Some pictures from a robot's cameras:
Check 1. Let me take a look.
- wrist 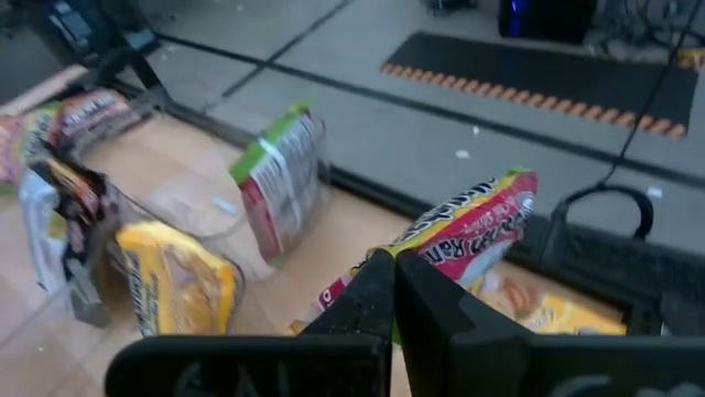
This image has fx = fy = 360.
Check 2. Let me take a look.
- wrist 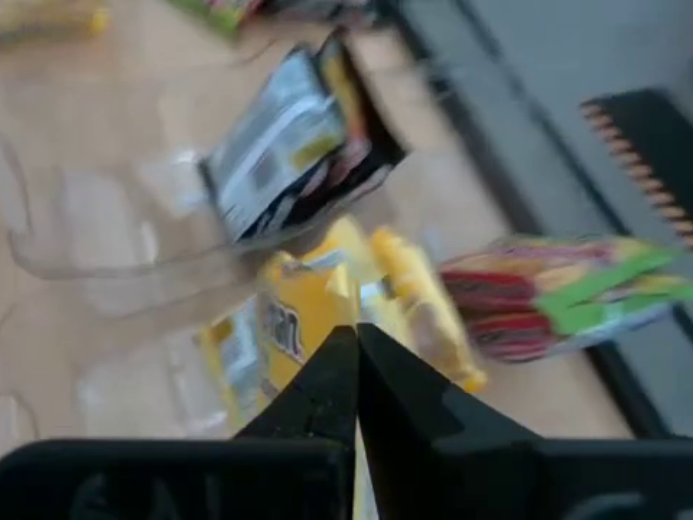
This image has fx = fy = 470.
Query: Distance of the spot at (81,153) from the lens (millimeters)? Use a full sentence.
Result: The distance between the lens and the spot at (81,153) is 403 millimeters.
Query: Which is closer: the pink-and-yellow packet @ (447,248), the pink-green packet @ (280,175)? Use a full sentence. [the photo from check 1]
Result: Measured from the camera, the closer of the pink-and-yellow packet @ (447,248) and the pink-green packet @ (280,175) is the pink-and-yellow packet.
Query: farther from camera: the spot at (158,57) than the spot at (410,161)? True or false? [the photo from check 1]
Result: true
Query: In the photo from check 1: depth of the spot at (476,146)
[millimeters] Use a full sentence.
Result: The spot at (476,146) appears at a camera distance of 1619 millimeters.
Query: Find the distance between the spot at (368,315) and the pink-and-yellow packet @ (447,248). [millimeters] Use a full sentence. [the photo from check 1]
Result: The direct distance between the spot at (368,315) and the pink-and-yellow packet @ (447,248) works out to 61 millimeters.
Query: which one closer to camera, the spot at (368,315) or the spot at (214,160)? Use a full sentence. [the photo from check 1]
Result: Comparing the spot at (368,315) with the spot at (214,160), the nearer to the camera is the spot at (368,315).
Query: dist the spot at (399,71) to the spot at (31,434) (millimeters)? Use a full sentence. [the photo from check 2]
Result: Between the spot at (399,71) and the spot at (31,434), the distance is 504 millimeters.
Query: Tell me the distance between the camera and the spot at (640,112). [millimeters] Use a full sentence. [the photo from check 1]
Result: The distance from the camera to the spot at (640,112) comes out to 1594 millimeters.
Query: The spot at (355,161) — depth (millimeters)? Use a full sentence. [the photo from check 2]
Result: The estimated depth of the spot at (355,161) from the camera is 330 millimeters.
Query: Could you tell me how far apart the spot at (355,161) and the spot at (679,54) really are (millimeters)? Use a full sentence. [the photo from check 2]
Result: The distance separating the spot at (355,161) and the spot at (679,54) is roughly 2636 millimeters.
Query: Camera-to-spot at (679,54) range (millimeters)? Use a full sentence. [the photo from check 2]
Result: The estimated depth of the spot at (679,54) from the camera is 2293 millimeters.
